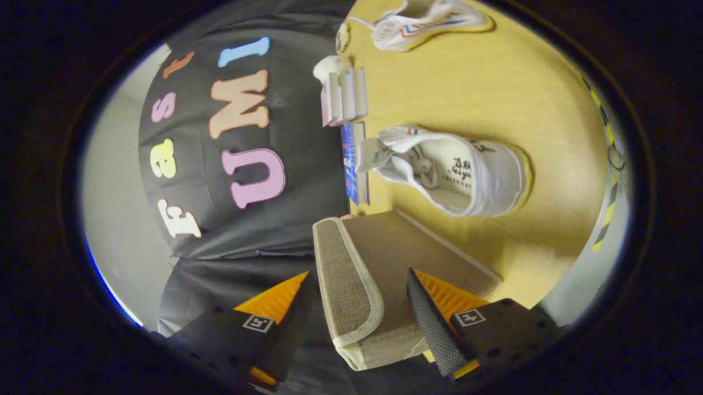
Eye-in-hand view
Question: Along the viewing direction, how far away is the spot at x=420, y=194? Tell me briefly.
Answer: Somewhere near 29.8 centimetres.

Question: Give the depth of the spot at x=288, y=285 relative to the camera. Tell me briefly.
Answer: Depth: 11.6 centimetres.

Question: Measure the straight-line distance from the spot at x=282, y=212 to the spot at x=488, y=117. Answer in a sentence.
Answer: That's roughly 93.5 centimetres.

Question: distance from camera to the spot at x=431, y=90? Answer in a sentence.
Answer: The camera is 19.7 centimetres from the spot at x=431, y=90.

